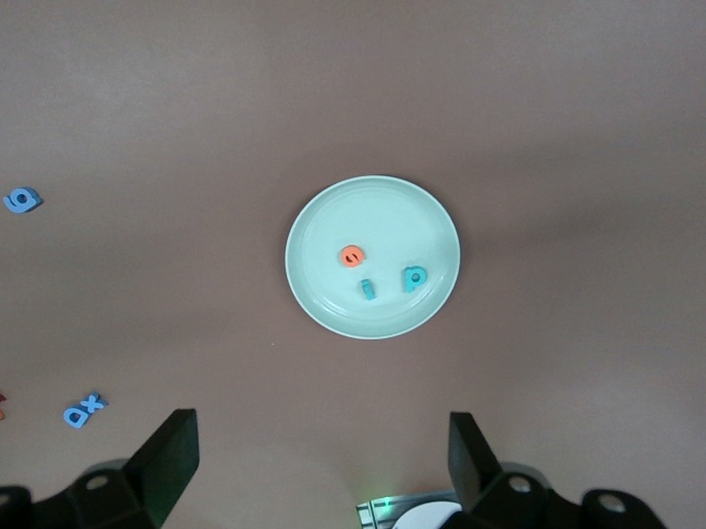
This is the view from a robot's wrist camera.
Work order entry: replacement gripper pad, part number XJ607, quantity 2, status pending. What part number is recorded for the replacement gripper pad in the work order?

XJ607

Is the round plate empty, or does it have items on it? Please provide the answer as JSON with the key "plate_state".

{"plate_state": "has items on it"}

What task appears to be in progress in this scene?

Placing toy letters onto a plate

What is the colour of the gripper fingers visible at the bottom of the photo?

The gripper fingers are black.

I need to know: is the spot at pixel column 690, row 292 over 30 inches from the camera?

no

Would you say the spot at pixel column 127, row 468 lies more than 10 inches from where the camera is?

no

How far back from the lens is the spot at pixel column 662, row 509? Measure in inches.

26.3 inches

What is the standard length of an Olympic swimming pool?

50 metres

